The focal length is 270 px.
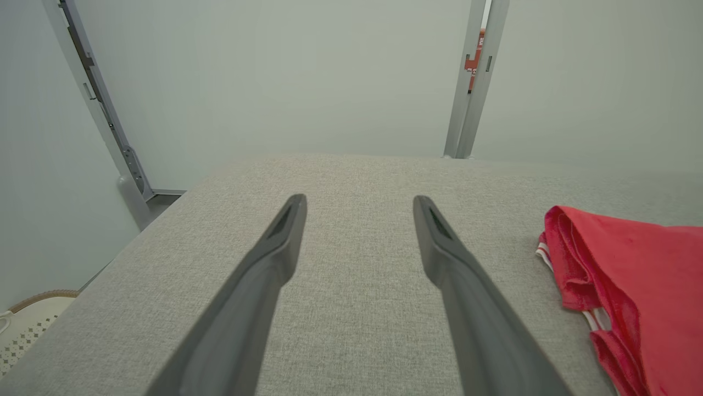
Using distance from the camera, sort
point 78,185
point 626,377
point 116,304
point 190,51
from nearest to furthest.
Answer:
point 626,377 → point 116,304 → point 78,185 → point 190,51

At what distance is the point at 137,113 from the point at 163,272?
75.8cm

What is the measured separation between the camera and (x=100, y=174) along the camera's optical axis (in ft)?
1.944

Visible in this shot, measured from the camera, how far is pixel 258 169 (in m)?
0.427

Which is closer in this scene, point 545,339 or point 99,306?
point 545,339

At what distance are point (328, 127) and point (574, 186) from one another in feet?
1.871

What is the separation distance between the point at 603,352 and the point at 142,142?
1.092m

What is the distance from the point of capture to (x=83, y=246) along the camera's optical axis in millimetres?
566

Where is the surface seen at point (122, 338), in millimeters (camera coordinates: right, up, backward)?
(-178, -119, -199)

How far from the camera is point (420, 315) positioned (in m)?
0.207

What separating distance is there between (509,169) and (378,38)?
0.434 m

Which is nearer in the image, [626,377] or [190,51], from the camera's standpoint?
[626,377]

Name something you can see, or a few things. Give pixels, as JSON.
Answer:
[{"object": "pale perforated basket", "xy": [27, 324]}]

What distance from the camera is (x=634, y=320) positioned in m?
0.171

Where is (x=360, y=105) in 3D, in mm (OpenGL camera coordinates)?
(22, 218, -723)

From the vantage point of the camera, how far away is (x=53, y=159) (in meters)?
0.489

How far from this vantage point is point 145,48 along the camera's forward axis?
68.2 centimetres

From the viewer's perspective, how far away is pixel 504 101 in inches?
27.09
